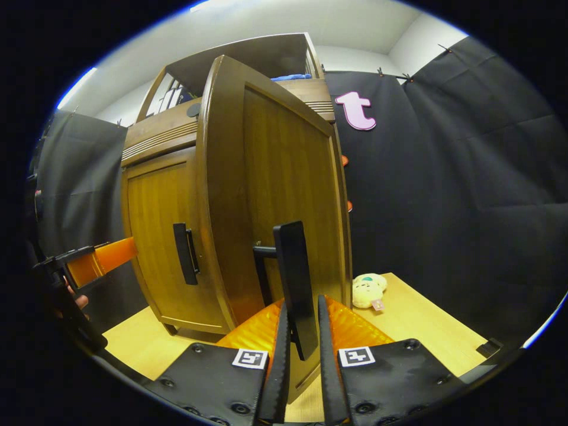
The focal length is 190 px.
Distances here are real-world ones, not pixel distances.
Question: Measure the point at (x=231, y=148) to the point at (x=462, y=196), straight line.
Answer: ~1.039 m

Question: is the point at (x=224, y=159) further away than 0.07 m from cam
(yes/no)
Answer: yes

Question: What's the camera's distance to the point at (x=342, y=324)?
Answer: It's roughly 0.087 m from the lens.

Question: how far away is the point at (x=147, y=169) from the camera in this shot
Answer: It's 0.376 m away.

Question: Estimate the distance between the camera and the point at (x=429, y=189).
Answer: Depth: 0.752 m.

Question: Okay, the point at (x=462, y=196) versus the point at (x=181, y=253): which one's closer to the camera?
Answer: The point at (x=181, y=253).

